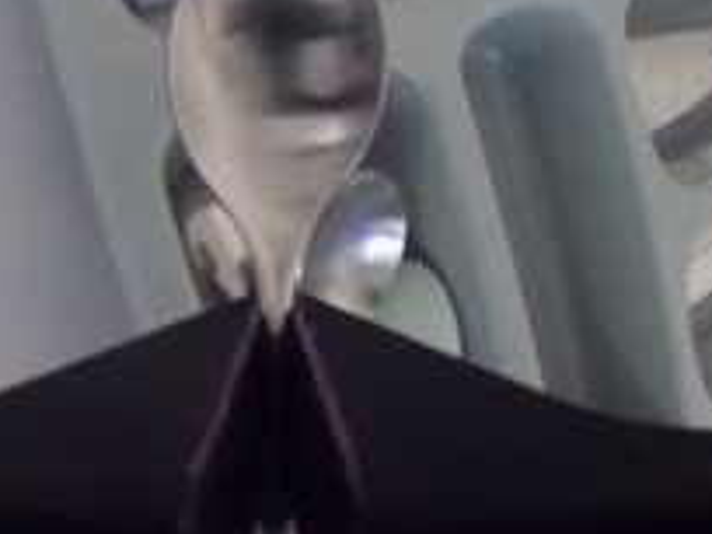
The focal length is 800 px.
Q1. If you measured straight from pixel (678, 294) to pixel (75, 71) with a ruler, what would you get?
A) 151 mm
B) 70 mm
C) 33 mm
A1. A) 151 mm

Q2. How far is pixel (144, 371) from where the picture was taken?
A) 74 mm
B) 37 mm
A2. A) 74 mm

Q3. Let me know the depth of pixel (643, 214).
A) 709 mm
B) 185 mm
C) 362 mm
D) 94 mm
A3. B) 185 mm

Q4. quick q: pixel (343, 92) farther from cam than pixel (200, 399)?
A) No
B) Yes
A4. B) Yes

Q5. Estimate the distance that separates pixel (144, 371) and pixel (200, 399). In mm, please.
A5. 10 mm.

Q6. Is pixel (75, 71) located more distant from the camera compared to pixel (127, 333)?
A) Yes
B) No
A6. B) No

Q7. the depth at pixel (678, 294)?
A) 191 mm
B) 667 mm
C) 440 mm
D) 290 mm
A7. A) 191 mm

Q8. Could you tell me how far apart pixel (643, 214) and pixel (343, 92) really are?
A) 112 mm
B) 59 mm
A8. A) 112 mm

